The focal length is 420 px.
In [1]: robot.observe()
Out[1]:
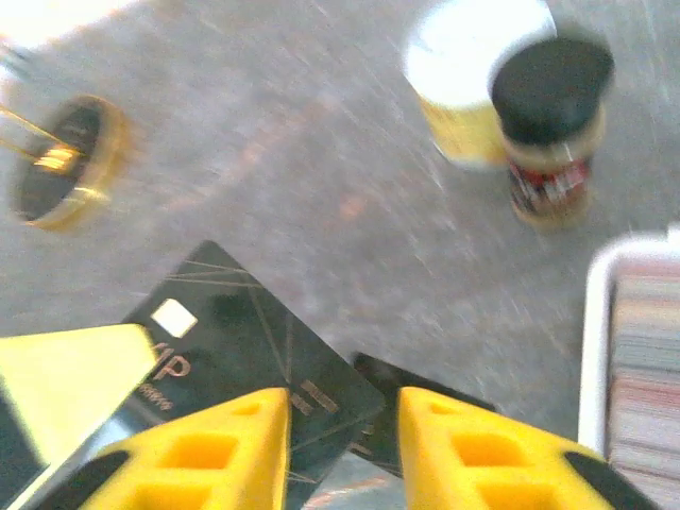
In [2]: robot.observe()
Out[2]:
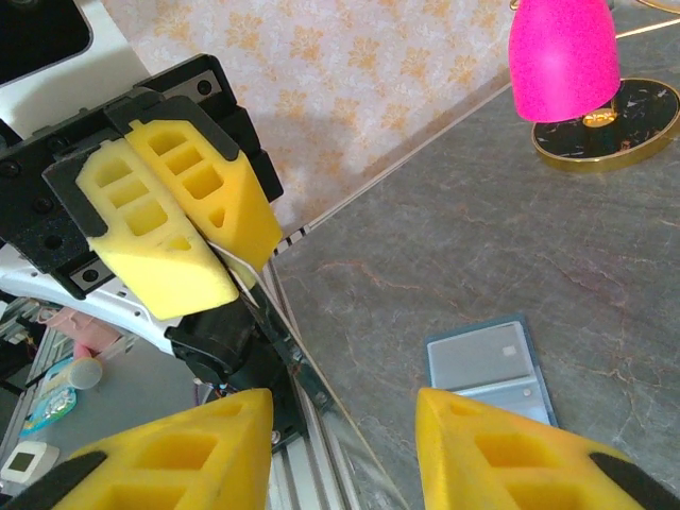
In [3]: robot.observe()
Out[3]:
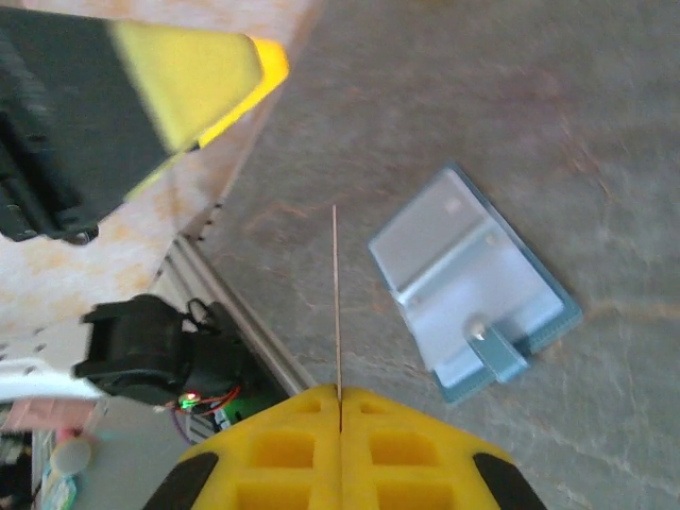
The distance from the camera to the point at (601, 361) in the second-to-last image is thirty-five centimetres.
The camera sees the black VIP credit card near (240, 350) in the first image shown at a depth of fourteen centimetres.
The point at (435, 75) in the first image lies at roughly twenty-two centimetres from the camera.
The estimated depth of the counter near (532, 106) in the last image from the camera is thirty-one centimetres.
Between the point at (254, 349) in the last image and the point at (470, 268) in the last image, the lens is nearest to the point at (470, 268) in the last image.
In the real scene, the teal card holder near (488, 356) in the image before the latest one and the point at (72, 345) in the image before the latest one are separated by eighty-four centimetres, point to point.
